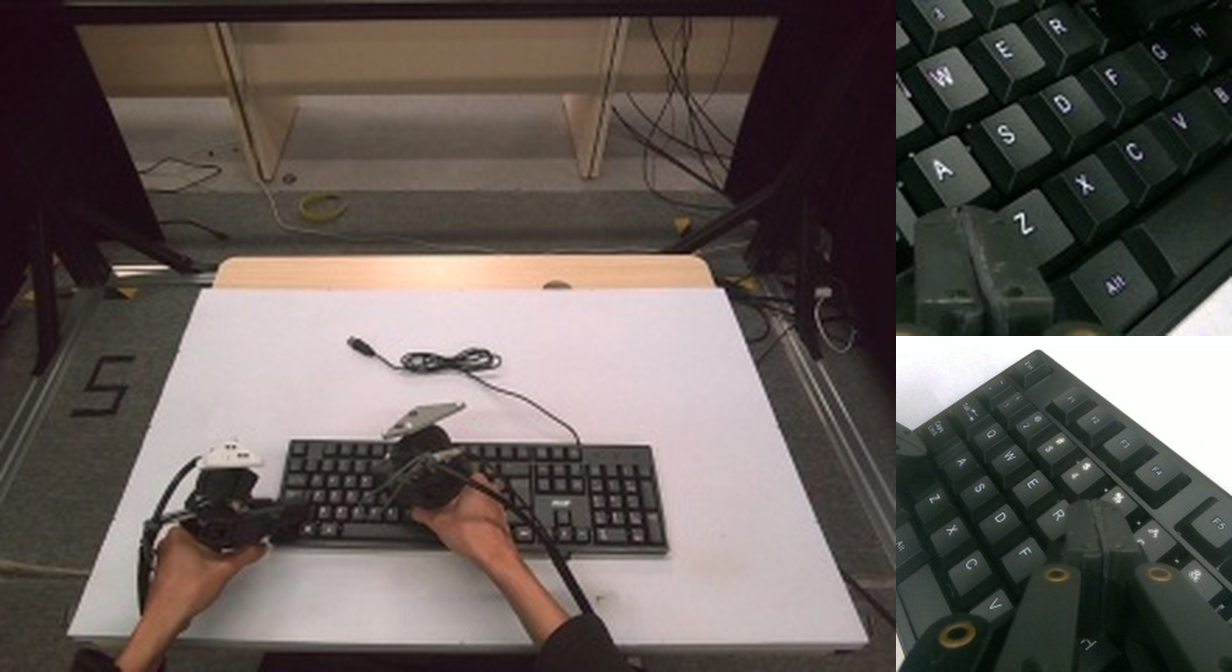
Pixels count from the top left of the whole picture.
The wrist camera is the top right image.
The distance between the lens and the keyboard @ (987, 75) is 13.6 centimetres.
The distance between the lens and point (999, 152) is 12.4 centimetres.
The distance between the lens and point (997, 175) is 12.5 centimetres.
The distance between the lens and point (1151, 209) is 14.3 centimetres.
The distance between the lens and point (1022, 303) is 7.3 centimetres.
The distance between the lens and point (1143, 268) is 13.2 centimetres.
